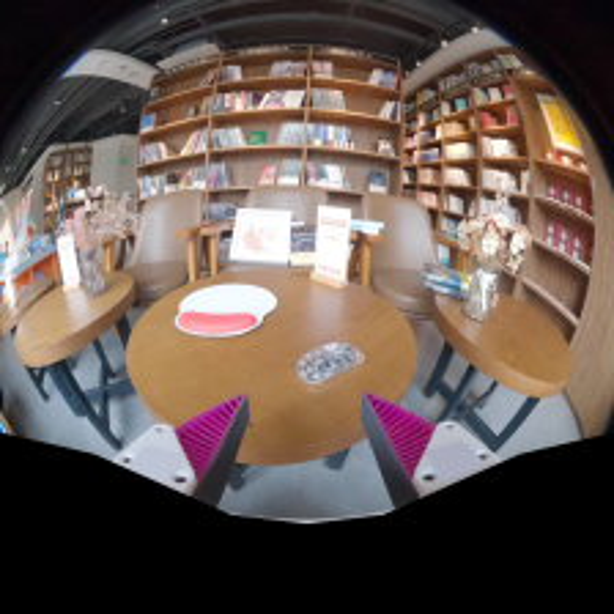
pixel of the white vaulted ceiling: not in view
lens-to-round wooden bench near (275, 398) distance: 31 centimetres
